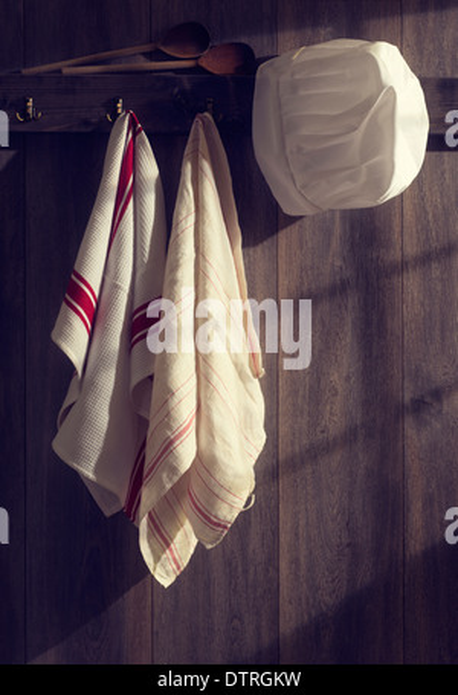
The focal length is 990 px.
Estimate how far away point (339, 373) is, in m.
1.558
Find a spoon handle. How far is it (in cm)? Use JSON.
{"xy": [89, 58], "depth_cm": 148.9}
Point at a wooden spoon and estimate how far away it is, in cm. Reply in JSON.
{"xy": [208, 61], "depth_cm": 148.7}
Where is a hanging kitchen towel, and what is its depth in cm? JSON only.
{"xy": [202, 371], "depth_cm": 139.4}
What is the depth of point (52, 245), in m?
1.526
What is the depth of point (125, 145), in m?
1.429
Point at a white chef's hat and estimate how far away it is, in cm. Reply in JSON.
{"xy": [338, 126], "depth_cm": 133.6}
